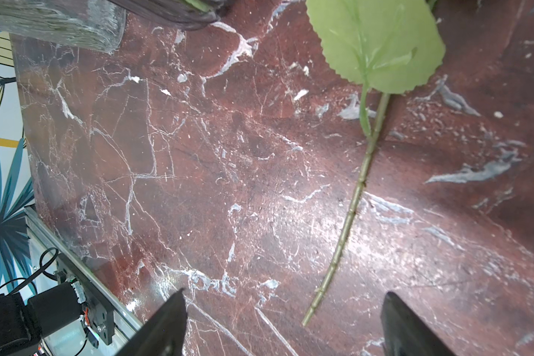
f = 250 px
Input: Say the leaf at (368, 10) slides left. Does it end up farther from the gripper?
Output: no
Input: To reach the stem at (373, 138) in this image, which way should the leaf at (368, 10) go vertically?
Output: down
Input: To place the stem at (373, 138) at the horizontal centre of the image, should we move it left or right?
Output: left
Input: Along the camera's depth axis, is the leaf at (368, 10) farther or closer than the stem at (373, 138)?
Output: closer
